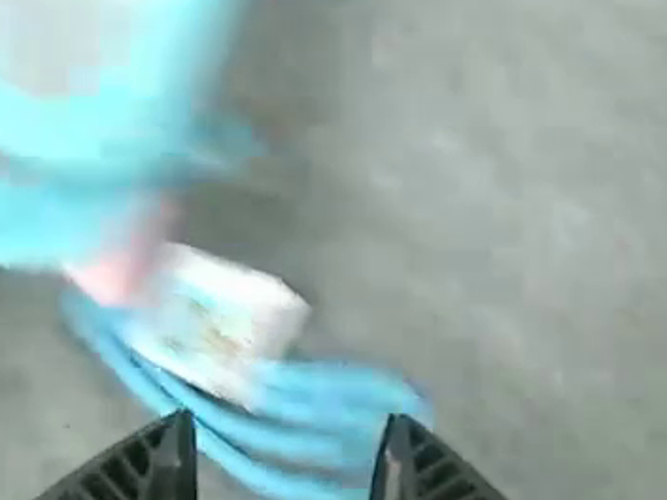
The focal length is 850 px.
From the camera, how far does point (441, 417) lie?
0.672ft

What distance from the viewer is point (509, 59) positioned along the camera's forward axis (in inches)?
9.05

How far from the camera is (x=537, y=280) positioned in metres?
0.216

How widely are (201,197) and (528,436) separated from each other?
0.324ft

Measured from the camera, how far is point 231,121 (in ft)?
0.712

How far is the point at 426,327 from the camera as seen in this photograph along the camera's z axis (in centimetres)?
21.0

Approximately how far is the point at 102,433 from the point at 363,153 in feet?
0.310

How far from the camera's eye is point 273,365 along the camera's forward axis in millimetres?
203

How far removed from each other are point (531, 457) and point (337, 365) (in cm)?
5.1

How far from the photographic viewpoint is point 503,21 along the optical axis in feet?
0.762

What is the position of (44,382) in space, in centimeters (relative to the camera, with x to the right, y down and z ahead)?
(-6.8, 3.1, 19.6)

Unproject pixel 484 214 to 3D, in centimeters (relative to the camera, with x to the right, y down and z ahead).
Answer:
(3.8, -0.9, 21.9)

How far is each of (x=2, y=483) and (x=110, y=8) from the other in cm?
12.2

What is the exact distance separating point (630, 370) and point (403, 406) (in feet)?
0.186

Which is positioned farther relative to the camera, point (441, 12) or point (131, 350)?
point (441, 12)

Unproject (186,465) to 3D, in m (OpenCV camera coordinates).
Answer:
(-0.022, 0.032, 0.123)

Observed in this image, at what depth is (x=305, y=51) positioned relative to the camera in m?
0.224

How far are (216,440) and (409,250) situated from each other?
0.067 m

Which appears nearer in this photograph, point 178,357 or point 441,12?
point 178,357

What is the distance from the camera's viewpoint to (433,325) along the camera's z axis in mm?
210
